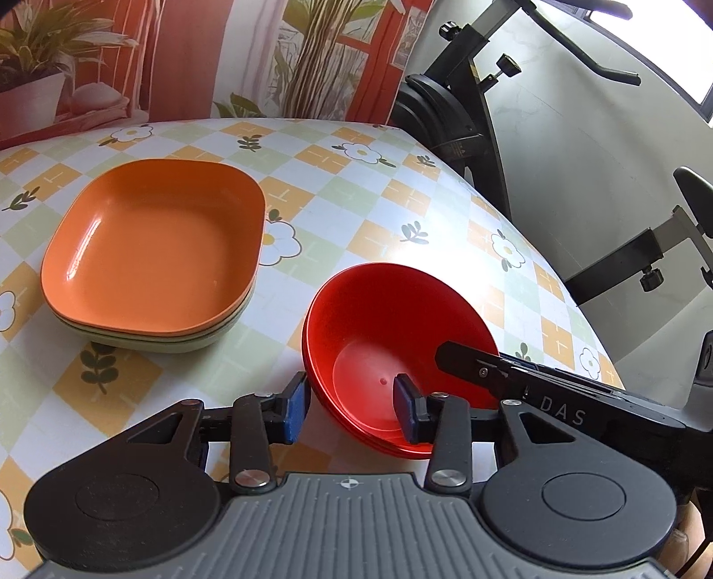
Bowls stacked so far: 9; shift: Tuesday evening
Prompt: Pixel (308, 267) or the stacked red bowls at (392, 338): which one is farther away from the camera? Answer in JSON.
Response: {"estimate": "pixel (308, 267)"}

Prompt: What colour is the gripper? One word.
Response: Black

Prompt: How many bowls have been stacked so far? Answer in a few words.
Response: 9 bowls

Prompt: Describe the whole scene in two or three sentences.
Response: A table with a checked, flower-patterned cover holds a red bowl and a stack of bowls topped by an orange one. A black gripper reaches in from the bottom of the view. Behind the table are an exercise bike and a colourful backdrop with plants.

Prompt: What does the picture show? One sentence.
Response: A black gripper is held over a table with a red bowl between its jaws and a stack of bowls to the left.

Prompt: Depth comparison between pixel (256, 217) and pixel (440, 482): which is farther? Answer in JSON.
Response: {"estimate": "pixel (256, 217)"}

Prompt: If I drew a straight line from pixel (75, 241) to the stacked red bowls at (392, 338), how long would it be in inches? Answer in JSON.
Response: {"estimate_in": 9.1}

